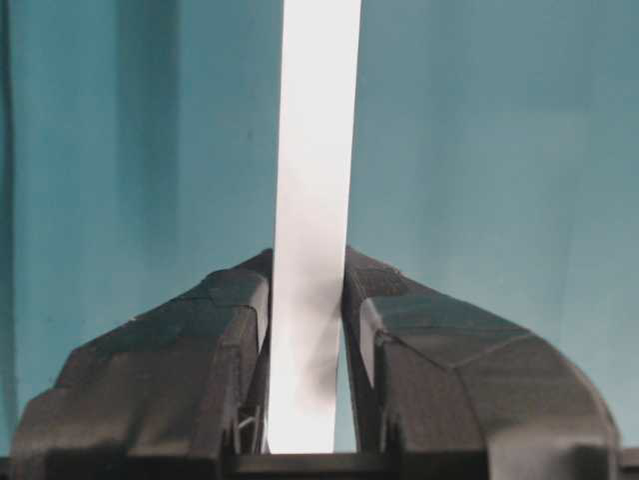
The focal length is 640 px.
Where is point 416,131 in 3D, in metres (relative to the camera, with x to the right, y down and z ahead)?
(0.061, -0.059, 0.357)

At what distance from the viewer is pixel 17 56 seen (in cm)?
34.6

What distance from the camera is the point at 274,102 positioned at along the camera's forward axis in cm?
35.2

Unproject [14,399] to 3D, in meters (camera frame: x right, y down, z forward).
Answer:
(-0.182, 0.101, 0.392)

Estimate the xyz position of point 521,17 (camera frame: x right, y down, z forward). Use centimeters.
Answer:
(11.6, -11.8, 34.3)

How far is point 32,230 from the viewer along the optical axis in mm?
368

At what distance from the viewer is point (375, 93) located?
352 mm

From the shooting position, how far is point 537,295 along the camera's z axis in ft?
1.244

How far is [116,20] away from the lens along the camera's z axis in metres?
0.342

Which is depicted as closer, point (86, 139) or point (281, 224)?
point (281, 224)

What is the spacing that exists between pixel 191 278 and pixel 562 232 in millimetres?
220

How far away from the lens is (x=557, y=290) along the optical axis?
37.9 centimetres

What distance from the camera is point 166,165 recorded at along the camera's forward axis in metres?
0.360

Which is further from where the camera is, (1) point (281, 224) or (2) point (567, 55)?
(2) point (567, 55)

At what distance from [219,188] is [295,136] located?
0.807ft

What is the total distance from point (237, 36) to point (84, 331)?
0.195m

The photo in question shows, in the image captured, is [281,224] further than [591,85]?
No

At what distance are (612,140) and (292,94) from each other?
0.297m

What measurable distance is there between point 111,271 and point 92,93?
102 mm

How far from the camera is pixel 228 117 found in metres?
0.354

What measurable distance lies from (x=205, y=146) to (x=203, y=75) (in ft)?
0.127
